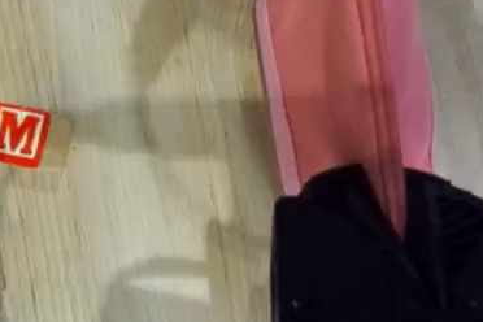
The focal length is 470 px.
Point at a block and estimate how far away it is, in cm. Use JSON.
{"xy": [27, 138], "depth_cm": 23.5}
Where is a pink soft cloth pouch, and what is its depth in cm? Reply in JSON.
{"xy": [339, 35], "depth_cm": 18.8}
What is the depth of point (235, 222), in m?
0.264
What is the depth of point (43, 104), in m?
0.267
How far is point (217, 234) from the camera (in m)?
0.263
